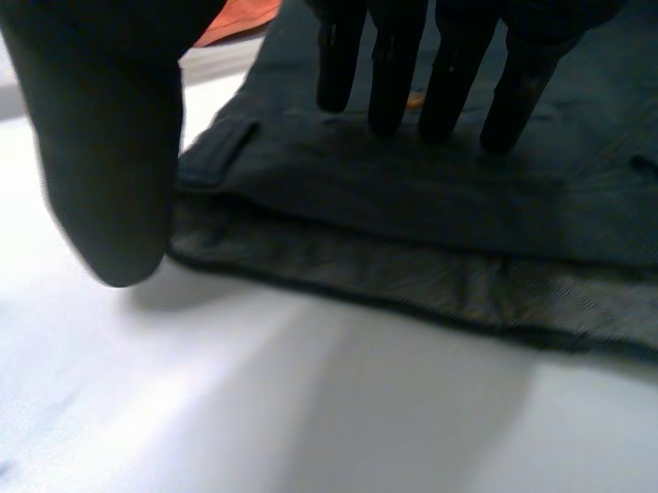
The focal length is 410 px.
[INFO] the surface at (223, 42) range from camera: 37.5 cm
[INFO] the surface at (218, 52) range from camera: 35.6 cm
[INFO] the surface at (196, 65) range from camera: 33.9 cm
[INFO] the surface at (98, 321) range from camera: 19.5 cm
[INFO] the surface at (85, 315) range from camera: 19.8 cm
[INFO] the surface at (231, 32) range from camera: 38.5 cm
